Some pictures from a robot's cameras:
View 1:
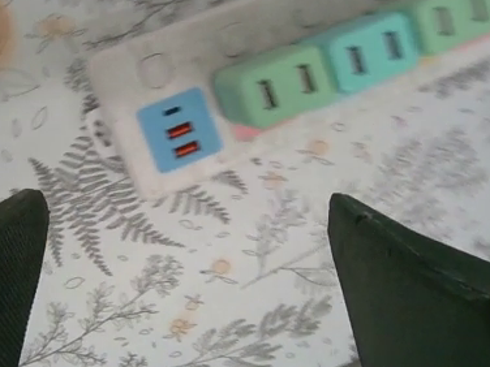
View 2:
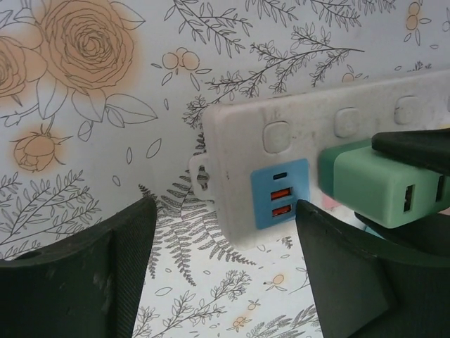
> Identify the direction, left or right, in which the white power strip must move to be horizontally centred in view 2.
left
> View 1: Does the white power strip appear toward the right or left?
left
